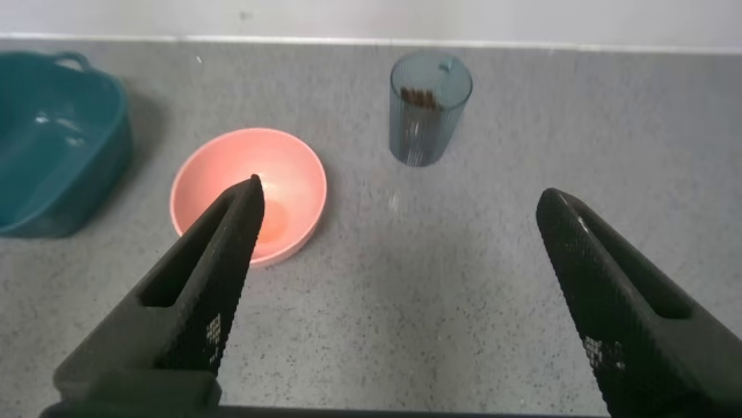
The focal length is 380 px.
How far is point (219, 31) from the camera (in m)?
0.548
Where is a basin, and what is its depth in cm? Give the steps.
Location: (52, 138)
Opposite edges: (66, 52), (66, 236)
Size in the image = 236 − 52 = 184 px
Physical size ≈ 21.0 cm
Depth = focal length × physical size / size in the image = 380 × 21.0 / 184 = 43.4 cm
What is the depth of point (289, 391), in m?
0.345
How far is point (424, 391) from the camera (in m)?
0.347
